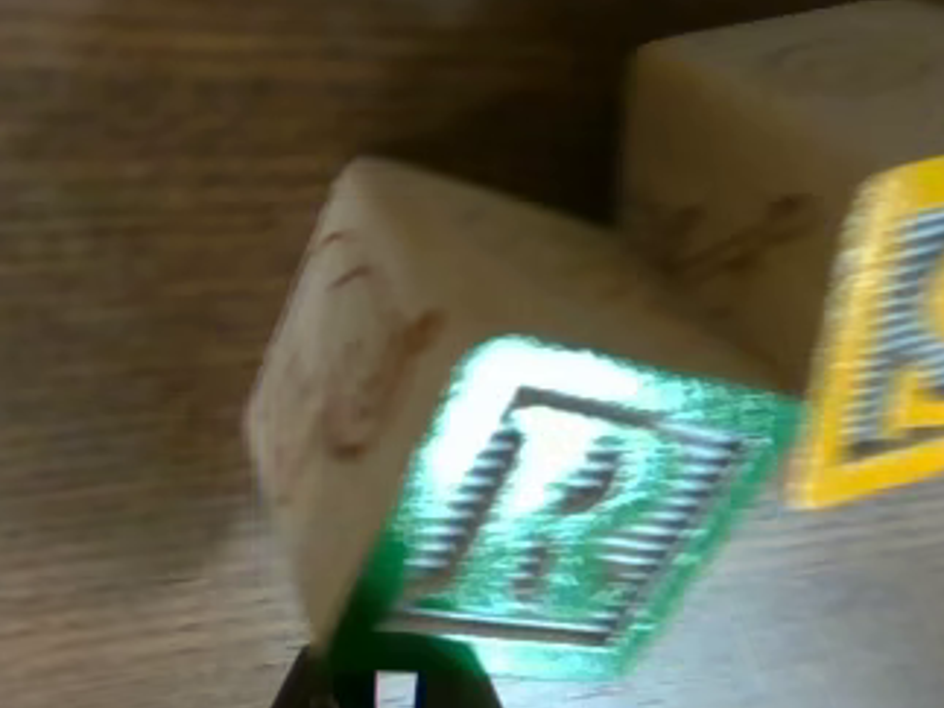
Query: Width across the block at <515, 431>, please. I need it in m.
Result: 0.042m
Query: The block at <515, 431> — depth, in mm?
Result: 64mm
